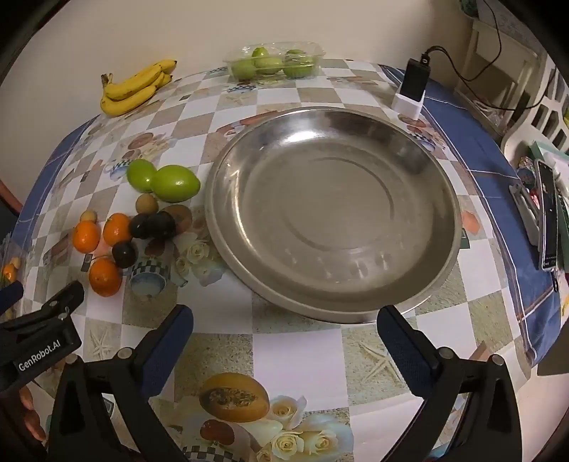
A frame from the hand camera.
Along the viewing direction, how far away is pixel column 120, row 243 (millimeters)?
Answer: Roughly 170 mm.
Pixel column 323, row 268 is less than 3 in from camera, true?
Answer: no
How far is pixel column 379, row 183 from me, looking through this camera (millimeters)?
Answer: Its depth is about 208 mm.
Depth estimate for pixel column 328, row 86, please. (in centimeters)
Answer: 30.7 cm from the camera.
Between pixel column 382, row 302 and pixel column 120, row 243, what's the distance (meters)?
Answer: It comes to 0.234 m.
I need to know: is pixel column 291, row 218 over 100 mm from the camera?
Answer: yes
